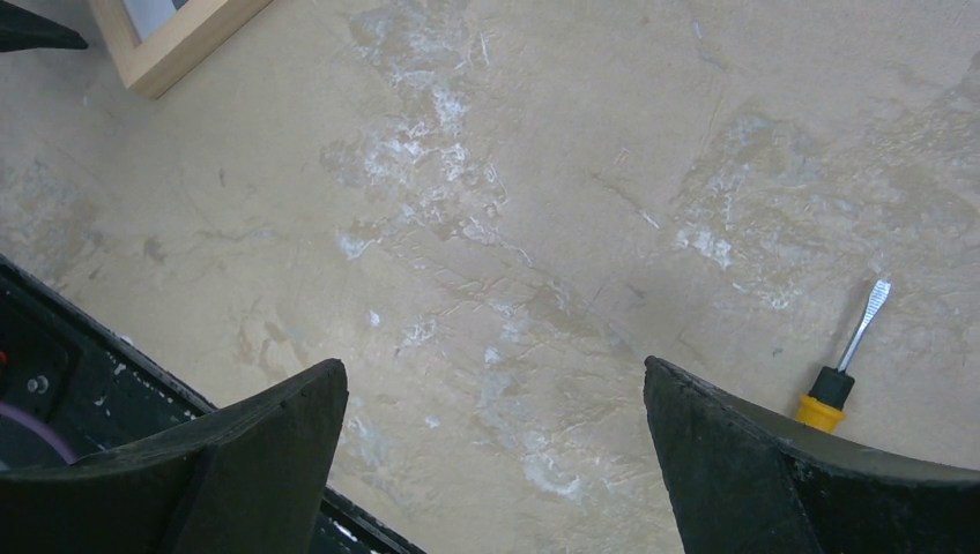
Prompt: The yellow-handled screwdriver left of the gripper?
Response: nope

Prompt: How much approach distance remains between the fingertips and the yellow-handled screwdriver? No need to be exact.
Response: 3 centimeters

